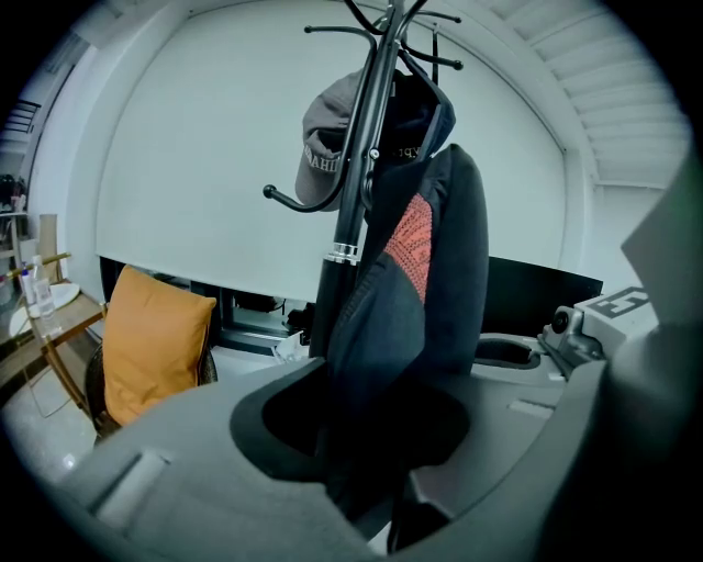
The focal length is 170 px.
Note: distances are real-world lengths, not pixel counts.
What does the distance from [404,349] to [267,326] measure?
101.4 centimetres

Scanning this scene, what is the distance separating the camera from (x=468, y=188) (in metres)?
0.073

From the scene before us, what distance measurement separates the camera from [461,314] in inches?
2.85

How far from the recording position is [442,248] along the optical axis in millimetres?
78

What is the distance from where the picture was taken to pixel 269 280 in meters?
0.556

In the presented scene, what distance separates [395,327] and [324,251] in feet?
1.705

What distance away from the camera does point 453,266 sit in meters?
0.076

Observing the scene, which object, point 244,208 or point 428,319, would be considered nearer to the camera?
point 428,319

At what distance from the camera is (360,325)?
0.078 meters

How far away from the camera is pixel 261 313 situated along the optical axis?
3.550ft

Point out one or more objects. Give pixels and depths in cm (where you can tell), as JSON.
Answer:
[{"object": "dark garment", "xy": [422, 296]}, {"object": "grey cap", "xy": [323, 153], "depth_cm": 19.9}]

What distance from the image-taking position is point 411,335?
0.242 feet

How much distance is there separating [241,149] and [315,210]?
550 millimetres

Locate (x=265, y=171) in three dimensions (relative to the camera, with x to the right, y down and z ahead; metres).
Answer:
(-0.293, -0.363, 0.472)

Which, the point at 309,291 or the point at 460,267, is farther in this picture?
the point at 309,291

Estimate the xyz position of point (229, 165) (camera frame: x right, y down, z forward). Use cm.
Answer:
(-43.4, -40.2, 44.0)

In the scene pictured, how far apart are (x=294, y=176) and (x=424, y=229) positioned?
572 mm

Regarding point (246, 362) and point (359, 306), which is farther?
point (246, 362)
